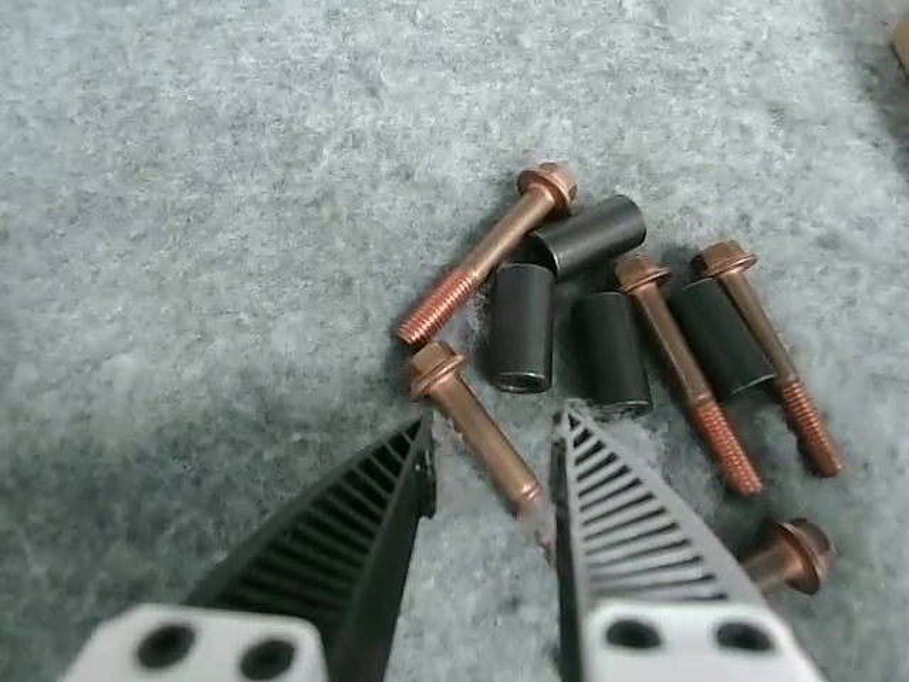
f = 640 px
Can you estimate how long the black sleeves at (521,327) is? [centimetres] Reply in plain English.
About 3.6 centimeters, I think.
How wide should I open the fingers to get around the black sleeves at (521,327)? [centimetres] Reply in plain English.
It's about 1.8 centimeters across.
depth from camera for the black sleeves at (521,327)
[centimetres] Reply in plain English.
It's 17.2 centimeters away.
